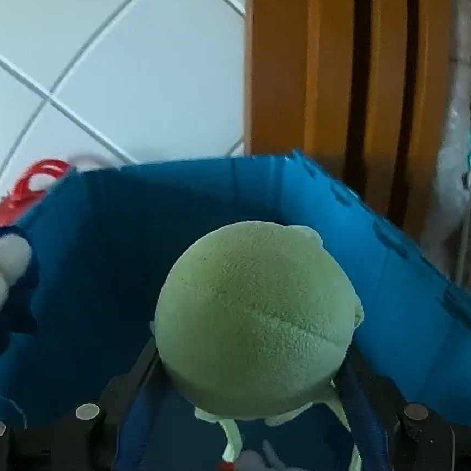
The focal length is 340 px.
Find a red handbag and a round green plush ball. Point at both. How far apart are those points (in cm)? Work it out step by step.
Red handbag: at (20, 198), depth ≈ 55.8 cm
Round green plush ball: at (257, 311), depth ≈ 9.1 cm
Gap in the image plane ≈ 49.3 cm
Depth gap = 55.8 − 9.1 = 46.7 cm
Total distance = √(gap in the image plane² + depth gap²) = √(49.3² + 46.7²) = 67.9 cm
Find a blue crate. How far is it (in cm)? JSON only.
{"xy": [109, 235], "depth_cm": 57.3}
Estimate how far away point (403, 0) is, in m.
0.528
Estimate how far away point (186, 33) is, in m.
0.597
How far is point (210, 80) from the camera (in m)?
0.664
